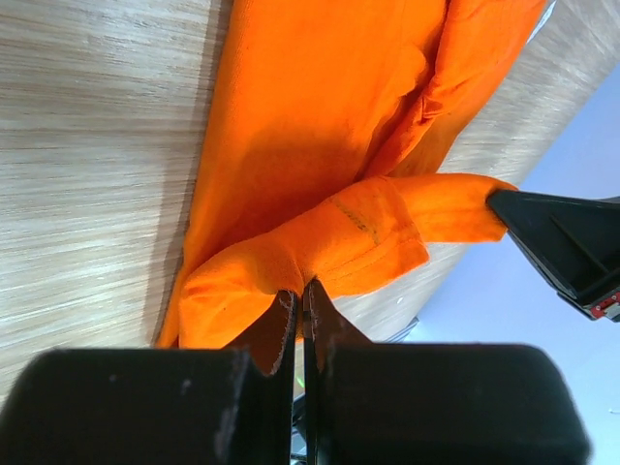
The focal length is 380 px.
In this image, is point [552, 15] over 20 centimetres away from the camera? (Y/N) Y
State how much farther from the camera point [529, 78] is than point [305, 59]. Round it. The depth of point [529, 78] minus the depth of point [305, 59] comes out to 17 centimetres.
distance camera point [267, 212]
Round it. Point [267, 212] is at a depth of 19 centimetres.
How far does point [267, 212] sit from point [23, 215]? Round it. distance from point [23, 215] to point [267, 212] is roughly 10 centimetres
Of the two, point [23, 215] and point [228, 308], which one is farther back? Given point [23, 215] and point [228, 308], the farther one from the lens is point [228, 308].
Give me the depth of point [150, 269]. Round it. The range from the camera to point [150, 269] is 18 centimetres.
